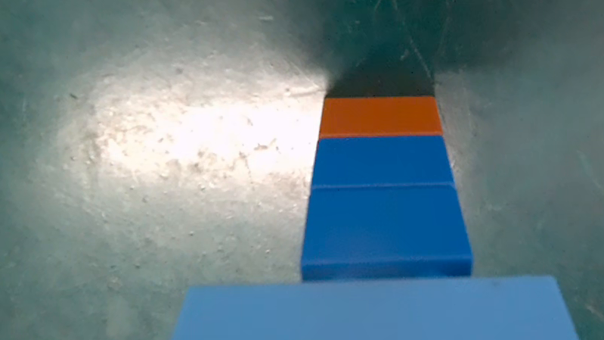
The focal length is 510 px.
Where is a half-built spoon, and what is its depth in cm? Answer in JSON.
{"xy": [384, 231], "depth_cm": 10.0}
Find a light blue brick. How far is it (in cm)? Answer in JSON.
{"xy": [373, 335], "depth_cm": 7.6}
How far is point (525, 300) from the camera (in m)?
0.08
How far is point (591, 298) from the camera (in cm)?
17.6
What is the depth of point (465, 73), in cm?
14.3
